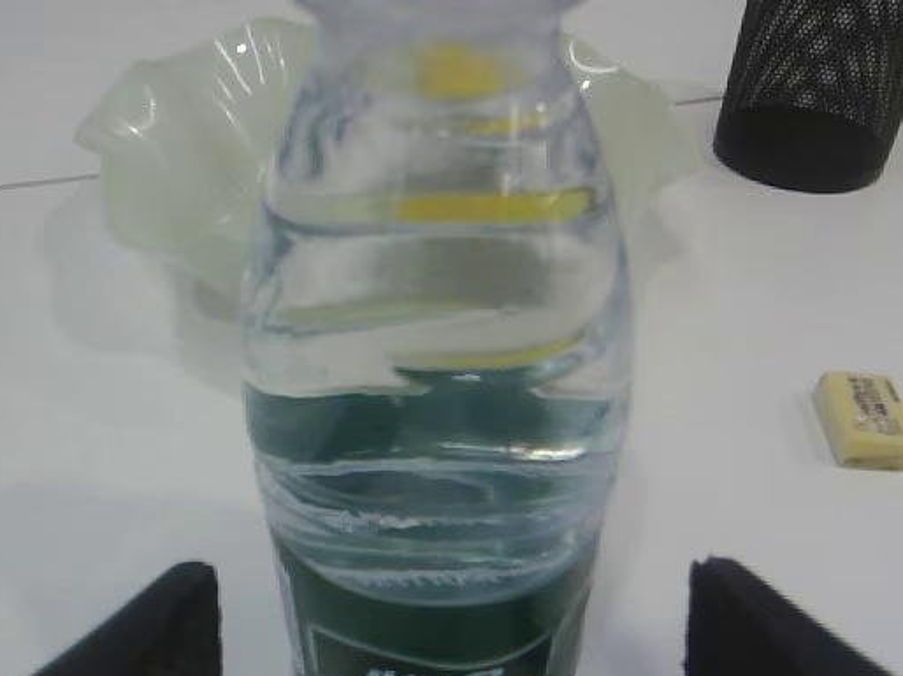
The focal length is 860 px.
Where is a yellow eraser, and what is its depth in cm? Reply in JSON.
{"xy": [865, 417], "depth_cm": 26.4}
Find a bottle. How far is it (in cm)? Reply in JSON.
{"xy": [434, 302], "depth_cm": 29.0}
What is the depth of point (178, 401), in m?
0.280
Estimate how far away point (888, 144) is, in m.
0.394
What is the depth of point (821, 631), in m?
0.096
